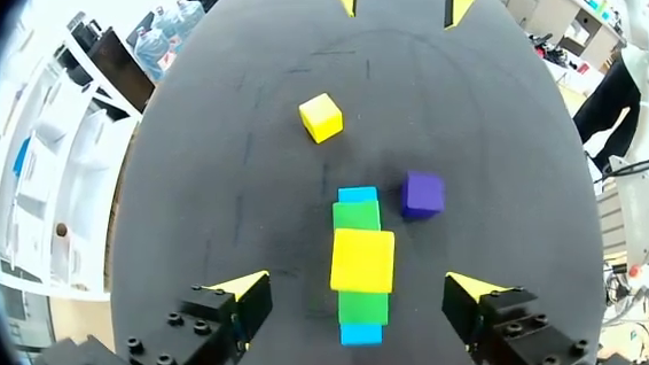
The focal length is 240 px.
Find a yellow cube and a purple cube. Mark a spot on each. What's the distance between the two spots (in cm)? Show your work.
Yellow cube: at (320, 114), depth ≈ 21.4 cm
Purple cube: at (422, 194), depth ≈ 19.0 cm
Gap in the image plane ≈ 11.3 cm
Depth gap = 21.4 - 19.0 = 2.4 cm
Distance = sqrt(gap in the image plane^2 + depth gap^2) = sqrt(11.3^2 + 2.4^2) = 11.6 cm
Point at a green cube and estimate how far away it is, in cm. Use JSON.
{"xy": [359, 308], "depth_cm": 13.5}
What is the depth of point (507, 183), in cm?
22.7
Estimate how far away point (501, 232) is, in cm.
21.0
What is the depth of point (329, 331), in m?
0.181
